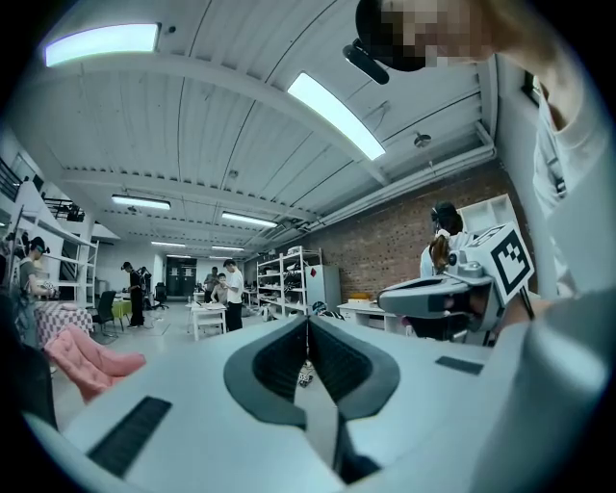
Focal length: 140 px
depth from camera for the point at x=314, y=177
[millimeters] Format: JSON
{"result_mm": 2317}
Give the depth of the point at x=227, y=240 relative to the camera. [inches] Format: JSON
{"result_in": 208.4}
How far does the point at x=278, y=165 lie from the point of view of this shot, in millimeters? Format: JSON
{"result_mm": 1990}
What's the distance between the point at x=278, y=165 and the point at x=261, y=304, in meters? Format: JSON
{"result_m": 5.051}
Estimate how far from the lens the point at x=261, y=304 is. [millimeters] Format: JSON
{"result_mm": 5315}
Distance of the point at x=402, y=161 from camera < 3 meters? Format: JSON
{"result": true}
